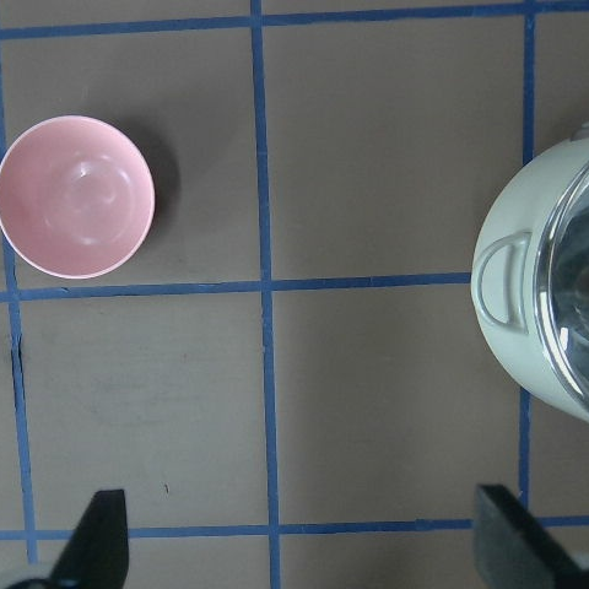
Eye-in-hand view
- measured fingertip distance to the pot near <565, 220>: 31.9 cm
